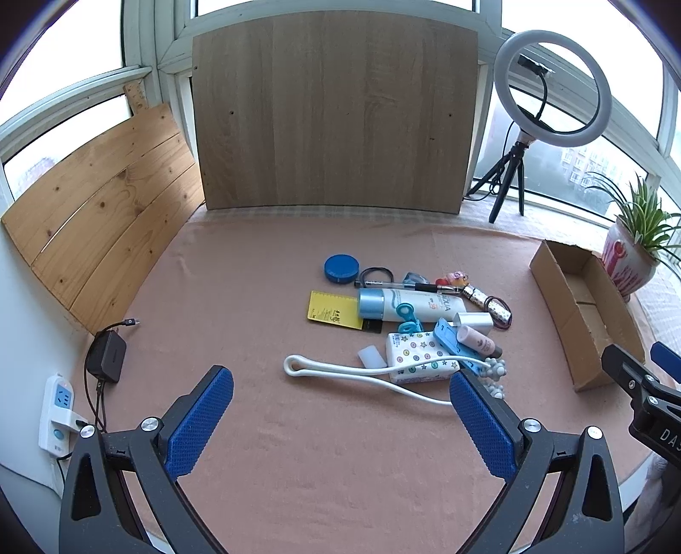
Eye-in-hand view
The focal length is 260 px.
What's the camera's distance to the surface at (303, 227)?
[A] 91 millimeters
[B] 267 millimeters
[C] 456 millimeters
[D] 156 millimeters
[C]
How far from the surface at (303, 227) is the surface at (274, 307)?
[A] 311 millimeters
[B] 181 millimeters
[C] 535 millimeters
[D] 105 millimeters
[B]
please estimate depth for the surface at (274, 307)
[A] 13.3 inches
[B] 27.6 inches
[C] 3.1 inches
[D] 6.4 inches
[A]
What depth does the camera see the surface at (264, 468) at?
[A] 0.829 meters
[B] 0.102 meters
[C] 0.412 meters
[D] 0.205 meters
[D]
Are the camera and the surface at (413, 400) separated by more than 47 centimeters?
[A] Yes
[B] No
[B]
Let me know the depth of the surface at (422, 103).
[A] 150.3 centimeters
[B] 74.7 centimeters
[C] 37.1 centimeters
[C]
